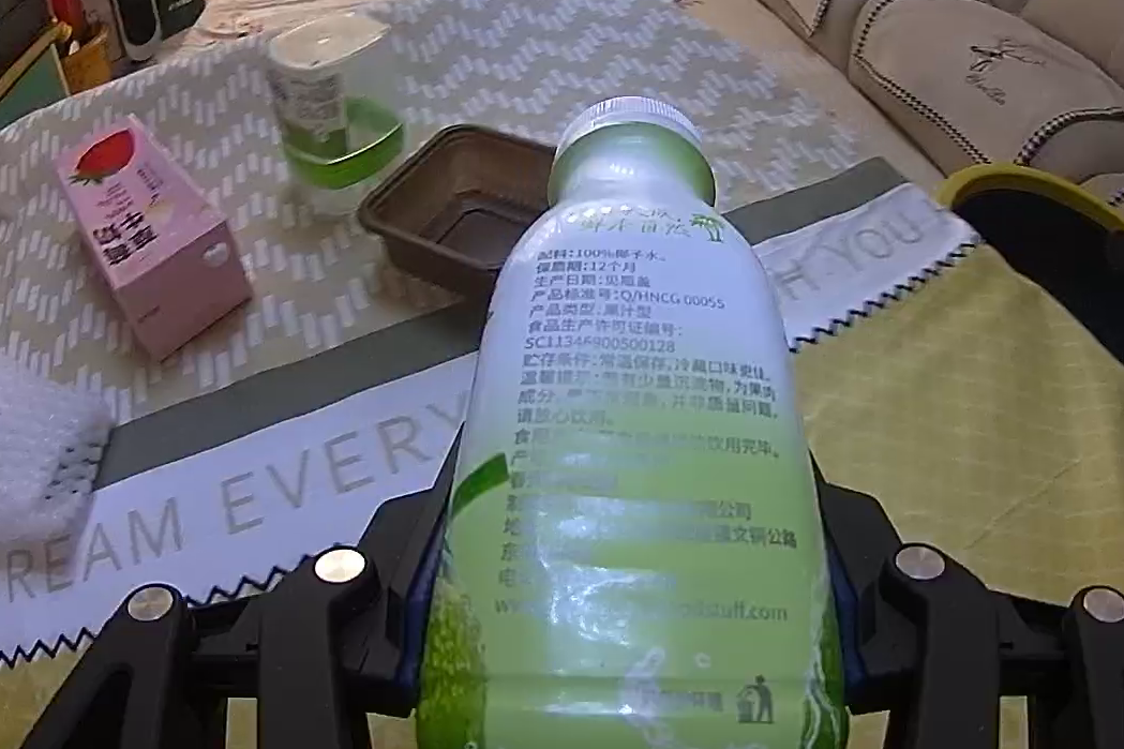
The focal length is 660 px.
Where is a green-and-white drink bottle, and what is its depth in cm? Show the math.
Pixel: (637, 375)
Opposite edges: (449, 471), (806, 442)
Size in pixels = √((806 − 449)² + (471 − 442)²) = 358 px
True size ≈ 4.7 cm
Depth = focal length × true size / size in pixels = 660 × 4.7 / 358 = 8.7 cm
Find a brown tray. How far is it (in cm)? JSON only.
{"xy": [452, 204], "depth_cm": 26.0}
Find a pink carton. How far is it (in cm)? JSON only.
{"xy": [152, 238], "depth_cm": 18.6}
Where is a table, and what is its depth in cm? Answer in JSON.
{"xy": [945, 408], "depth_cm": 21.2}
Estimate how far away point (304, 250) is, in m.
0.24
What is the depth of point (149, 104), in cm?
28.0
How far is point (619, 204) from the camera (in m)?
0.11
